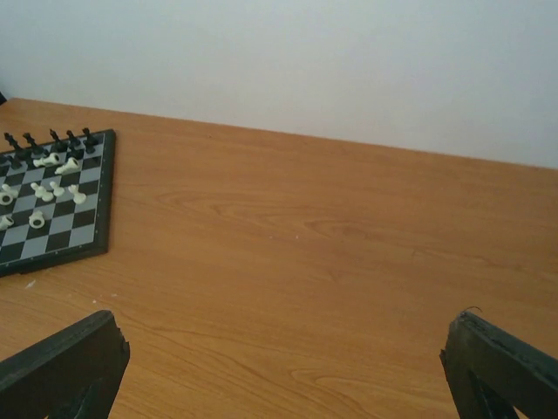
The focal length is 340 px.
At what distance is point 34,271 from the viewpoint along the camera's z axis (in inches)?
17.97

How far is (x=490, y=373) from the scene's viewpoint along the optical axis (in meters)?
0.072

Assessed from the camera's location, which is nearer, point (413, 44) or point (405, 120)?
point (413, 44)

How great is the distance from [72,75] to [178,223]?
42.2 cm

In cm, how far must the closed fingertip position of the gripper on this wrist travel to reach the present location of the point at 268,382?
29.1

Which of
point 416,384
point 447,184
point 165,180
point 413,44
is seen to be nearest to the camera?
point 416,384

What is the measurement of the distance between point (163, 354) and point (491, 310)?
369 mm

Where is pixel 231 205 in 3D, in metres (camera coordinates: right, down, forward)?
(-0.071, -0.005, 0.510)

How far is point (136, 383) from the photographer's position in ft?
1.169

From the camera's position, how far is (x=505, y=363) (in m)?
0.067

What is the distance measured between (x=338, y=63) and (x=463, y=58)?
6.32 inches

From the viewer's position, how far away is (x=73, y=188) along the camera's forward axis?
0.528m

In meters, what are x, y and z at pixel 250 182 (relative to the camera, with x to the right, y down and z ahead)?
(-0.045, -0.042, 0.539)

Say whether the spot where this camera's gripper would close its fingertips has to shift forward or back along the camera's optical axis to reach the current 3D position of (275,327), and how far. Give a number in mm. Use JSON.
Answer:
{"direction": "forward", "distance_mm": 290}

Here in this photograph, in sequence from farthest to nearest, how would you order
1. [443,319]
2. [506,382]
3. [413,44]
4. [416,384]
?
[413,44] → [443,319] → [416,384] → [506,382]

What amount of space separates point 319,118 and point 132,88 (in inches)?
14.35

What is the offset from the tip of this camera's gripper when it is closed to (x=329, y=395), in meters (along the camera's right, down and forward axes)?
(0.048, 0.152, 0.241)

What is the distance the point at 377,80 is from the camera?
489 mm

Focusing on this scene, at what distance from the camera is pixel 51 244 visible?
0.464 meters

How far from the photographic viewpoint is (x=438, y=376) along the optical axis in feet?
1.118

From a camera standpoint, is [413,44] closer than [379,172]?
Yes

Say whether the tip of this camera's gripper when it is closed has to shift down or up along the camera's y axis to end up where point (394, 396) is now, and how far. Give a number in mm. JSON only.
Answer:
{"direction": "down", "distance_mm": 150}

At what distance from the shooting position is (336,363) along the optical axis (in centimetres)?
35.6

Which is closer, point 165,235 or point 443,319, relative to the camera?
point 443,319

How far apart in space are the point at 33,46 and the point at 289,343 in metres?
0.709

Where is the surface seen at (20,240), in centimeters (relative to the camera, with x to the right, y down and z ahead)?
(-36.3, 4.4, 47.3)

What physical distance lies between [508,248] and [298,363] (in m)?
0.302
